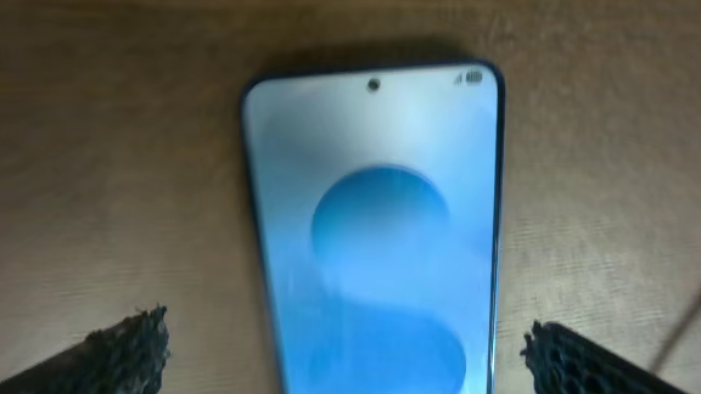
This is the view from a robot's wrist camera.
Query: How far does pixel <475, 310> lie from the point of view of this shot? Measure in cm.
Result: 13.3 cm
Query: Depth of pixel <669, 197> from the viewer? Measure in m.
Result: 0.139 m
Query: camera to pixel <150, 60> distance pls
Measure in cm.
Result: 11.0 cm
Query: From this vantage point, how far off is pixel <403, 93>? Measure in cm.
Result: 11.0 cm
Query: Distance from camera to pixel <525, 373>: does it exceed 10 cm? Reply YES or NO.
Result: YES
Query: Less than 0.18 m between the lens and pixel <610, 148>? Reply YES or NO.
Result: YES
